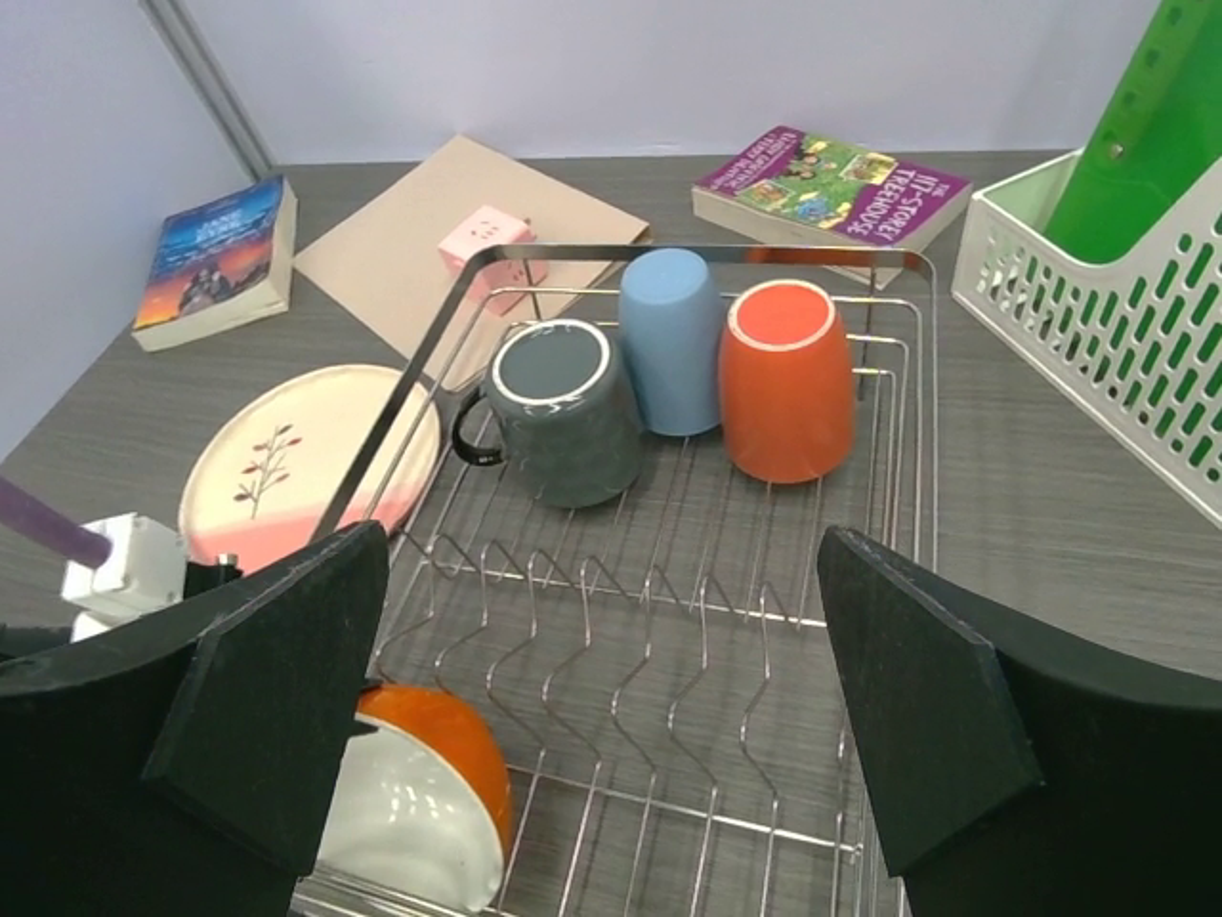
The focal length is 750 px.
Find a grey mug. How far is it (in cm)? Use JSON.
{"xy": [558, 390], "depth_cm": 42.3}
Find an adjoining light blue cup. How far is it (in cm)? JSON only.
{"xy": [673, 310], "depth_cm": 42.7}
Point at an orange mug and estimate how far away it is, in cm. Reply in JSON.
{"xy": [787, 362], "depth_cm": 39.0}
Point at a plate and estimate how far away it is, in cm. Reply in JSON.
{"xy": [264, 478], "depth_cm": 57.3}
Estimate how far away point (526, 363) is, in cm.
44.1
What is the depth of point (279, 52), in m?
0.800
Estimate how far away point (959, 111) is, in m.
0.662
